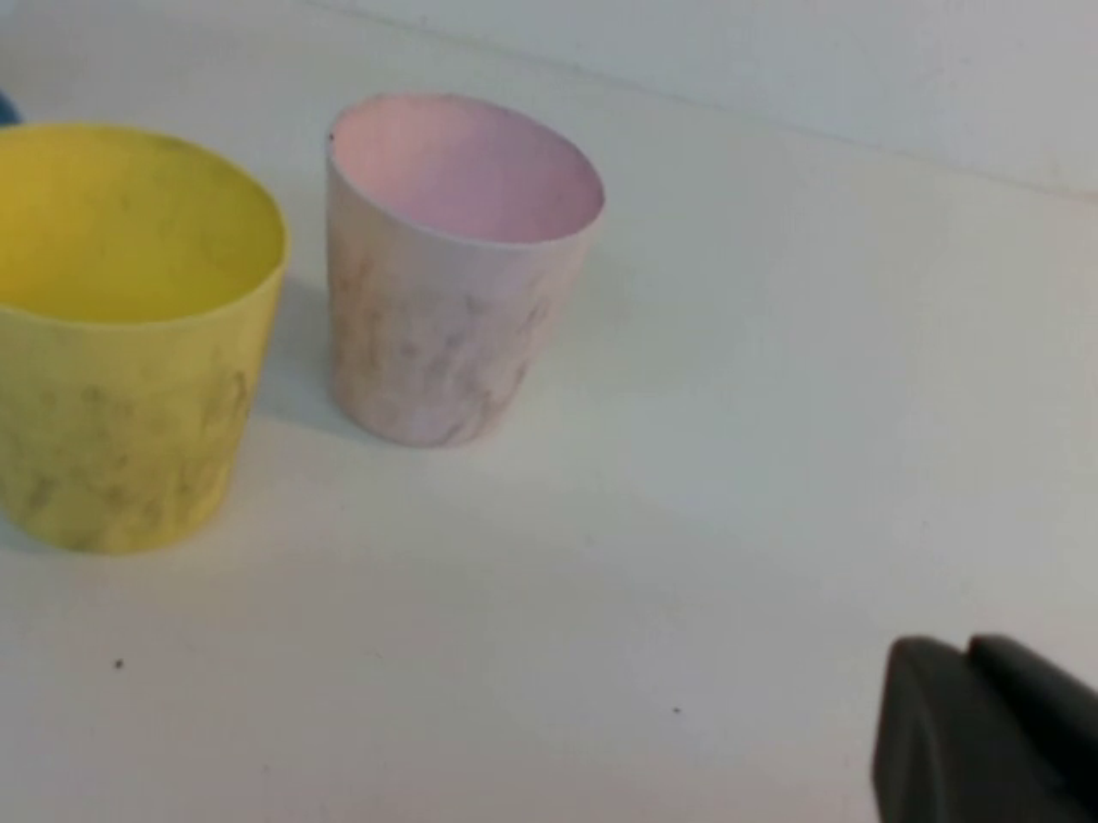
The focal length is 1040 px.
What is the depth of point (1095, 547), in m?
0.396
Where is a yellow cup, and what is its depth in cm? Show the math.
Pixel: (143, 247)
Edges: (144, 132), (144, 547)
Span in the image = 547 - 132 = 415 px
True span ≈ 10.4 cm
Distance = focal length * true span / span in the image = 1040 * 10.4 / 415 = 26.1 cm
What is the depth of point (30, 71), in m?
0.427
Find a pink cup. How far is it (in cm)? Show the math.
Pixel: (464, 206)
Edges: (465, 98), (465, 441)
Span in the image = 441 - 98 = 343 px
True span ≈ 10.5 cm
Distance = focal length * true span / span in the image = 1040 * 10.5 / 343 = 31.8 cm
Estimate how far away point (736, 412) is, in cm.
39.2
